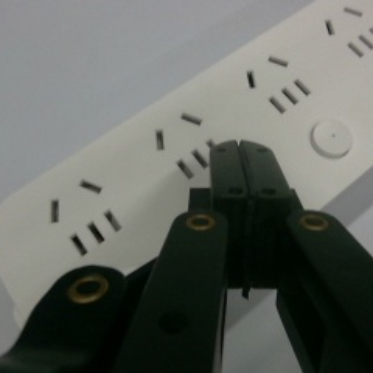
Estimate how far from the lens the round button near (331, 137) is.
approx. 121 mm
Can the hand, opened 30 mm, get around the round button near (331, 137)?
yes
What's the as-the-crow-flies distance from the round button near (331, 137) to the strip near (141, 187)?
approx. 69 mm
